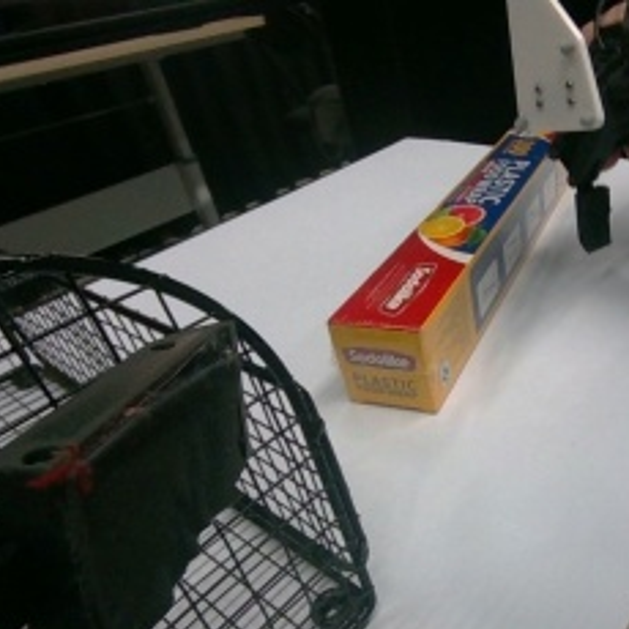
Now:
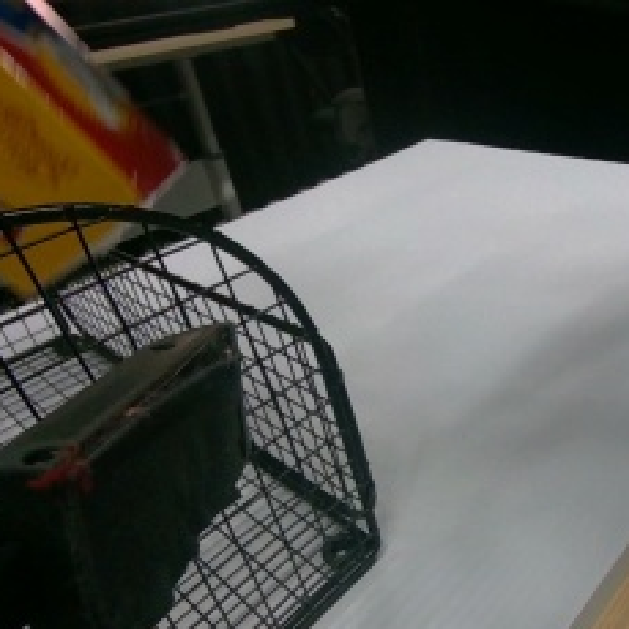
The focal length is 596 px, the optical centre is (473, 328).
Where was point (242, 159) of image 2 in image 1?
[217, 161]
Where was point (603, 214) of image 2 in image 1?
hidden
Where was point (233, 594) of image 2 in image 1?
out of view
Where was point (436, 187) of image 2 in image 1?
[418, 189]
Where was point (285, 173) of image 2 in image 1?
[262, 175]
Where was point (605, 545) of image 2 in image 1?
[624, 590]
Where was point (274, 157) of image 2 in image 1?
[250, 159]
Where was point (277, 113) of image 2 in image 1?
[251, 114]
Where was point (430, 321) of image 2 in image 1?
hidden
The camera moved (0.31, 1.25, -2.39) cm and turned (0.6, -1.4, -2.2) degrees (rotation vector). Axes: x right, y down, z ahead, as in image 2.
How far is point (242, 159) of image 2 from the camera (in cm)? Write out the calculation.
Match in image 1: (217, 161)
Lens distortion: small
Corrected for the turn = (217, 161) rotated by (-0.6, 1.4, 2.2) degrees = (241, 160)
Parallax in x = 241 - 242 = -1 px, too small to triangulate
Estimated depth ≈ 194.3 cm
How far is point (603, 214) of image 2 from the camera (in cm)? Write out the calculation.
Match in image 1: hidden, so can't triangulate
Estimated depth ≈ 50.6 cm
